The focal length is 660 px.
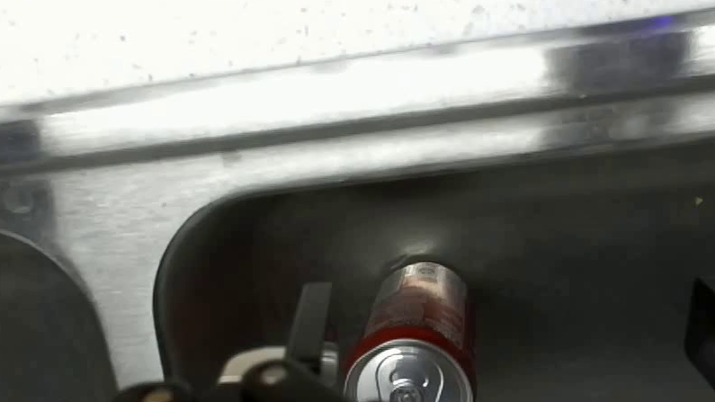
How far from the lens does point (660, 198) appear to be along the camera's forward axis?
335mm

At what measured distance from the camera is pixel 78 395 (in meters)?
0.420

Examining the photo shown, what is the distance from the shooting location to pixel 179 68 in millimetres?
234

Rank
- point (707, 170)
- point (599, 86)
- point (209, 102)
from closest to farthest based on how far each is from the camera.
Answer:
point (599, 86)
point (209, 102)
point (707, 170)

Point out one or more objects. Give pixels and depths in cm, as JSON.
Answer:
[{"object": "divider", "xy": [117, 274], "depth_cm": 25.6}, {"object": "red can", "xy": [423, 310], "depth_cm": 29.1}]

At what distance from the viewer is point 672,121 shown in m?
0.212

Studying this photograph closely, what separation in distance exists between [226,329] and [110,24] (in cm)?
14.9

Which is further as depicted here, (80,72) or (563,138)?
(80,72)

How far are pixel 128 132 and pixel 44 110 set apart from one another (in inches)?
1.24

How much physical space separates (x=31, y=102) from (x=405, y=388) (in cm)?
17.9

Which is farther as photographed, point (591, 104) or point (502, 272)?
point (502, 272)

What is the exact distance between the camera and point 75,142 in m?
0.242

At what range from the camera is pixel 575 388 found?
0.367 m

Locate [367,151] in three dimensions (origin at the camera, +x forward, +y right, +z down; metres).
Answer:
(0.231, 0.004, -0.017)

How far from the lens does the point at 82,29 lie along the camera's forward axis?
237 millimetres

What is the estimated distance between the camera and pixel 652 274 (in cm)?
34.6

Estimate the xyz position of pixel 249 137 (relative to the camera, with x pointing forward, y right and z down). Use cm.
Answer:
(23.3, -3.7, -2.2)

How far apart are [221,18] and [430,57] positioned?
0.237 ft
